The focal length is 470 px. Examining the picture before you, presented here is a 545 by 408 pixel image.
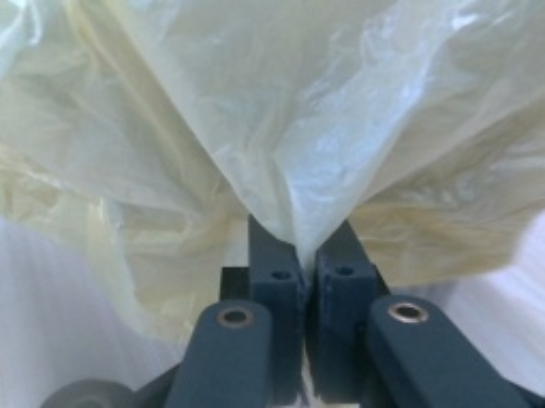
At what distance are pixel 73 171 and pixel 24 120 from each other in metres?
0.016

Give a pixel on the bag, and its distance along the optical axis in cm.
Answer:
(281,86), 8.8 cm

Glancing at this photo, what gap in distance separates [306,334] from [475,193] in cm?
6.7

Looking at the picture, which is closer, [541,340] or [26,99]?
[26,99]

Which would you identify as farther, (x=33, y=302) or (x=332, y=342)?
(x=33, y=302)

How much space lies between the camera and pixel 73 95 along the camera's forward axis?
9.3cm

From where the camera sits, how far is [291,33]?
0.084m

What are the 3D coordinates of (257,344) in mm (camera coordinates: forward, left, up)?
(64, 2, -19)

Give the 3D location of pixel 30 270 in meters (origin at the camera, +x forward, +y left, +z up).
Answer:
(0.368, 0.197, -0.054)

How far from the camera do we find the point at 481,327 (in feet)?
0.936

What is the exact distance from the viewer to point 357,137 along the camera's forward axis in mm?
88

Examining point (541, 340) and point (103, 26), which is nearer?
point (103, 26)

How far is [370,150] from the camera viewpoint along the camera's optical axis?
0.286ft

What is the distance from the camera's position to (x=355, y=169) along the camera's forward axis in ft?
0.289

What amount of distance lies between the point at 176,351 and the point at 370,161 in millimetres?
255

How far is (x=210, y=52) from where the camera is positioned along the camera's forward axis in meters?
0.084

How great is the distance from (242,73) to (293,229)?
31mm

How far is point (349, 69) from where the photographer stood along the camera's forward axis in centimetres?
8.7
